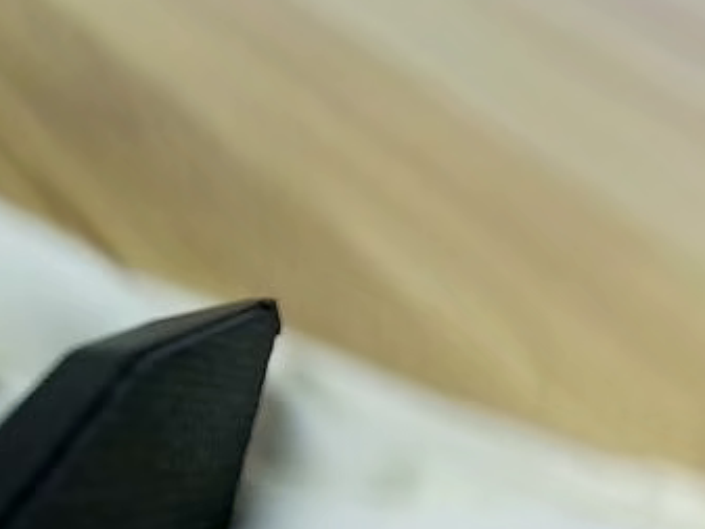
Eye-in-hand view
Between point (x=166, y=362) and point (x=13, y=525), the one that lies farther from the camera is point (x=166, y=362).
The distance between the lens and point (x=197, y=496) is 3.2 in.
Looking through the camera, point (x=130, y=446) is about 2.7 in away.
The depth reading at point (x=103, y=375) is 2.8 in.
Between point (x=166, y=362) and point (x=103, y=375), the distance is 0.3 in.
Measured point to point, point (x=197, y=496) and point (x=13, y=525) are 1.2 in apart.
